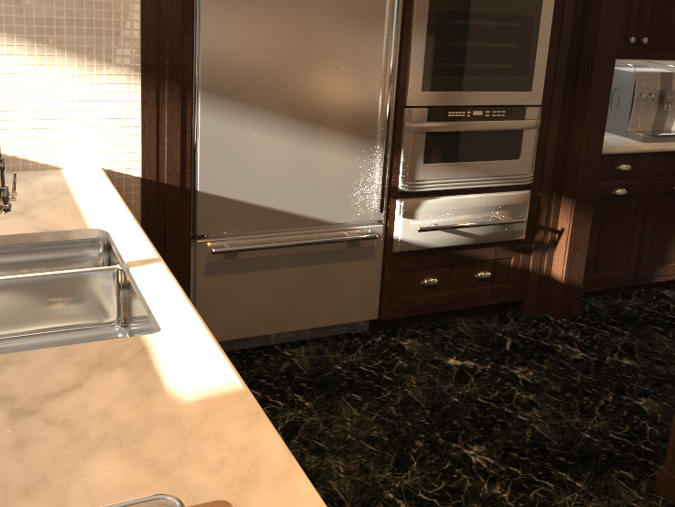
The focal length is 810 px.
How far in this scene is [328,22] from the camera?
3.29 m

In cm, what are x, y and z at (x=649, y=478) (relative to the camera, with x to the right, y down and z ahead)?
(114, 82, 297)

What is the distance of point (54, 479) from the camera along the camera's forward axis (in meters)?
1.32

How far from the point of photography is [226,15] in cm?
311

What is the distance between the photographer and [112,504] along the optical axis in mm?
1247

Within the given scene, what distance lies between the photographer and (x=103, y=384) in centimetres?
160

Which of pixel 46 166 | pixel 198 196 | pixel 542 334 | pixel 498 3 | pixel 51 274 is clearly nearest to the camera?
pixel 51 274

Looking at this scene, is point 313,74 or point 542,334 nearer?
point 313,74

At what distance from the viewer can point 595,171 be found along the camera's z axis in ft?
13.3

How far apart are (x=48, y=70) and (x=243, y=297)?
124 cm

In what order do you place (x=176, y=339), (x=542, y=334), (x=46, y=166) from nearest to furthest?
(x=176, y=339) < (x=46, y=166) < (x=542, y=334)

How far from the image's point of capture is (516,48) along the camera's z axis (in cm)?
370

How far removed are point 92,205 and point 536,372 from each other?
6.92 ft

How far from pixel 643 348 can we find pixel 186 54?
2.60 metres

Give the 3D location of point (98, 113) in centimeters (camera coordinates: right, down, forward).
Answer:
(-90, -53, 305)

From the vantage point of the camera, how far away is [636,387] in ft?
11.9

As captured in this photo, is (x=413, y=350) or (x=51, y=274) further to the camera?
(x=413, y=350)

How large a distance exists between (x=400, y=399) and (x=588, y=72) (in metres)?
1.82

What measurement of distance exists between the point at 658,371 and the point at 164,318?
107 inches

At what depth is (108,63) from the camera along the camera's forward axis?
3.00 m

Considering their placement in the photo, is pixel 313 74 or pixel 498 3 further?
pixel 498 3

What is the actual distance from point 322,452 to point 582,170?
6.47ft

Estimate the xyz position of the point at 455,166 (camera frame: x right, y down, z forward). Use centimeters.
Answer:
(55, -41, 376)
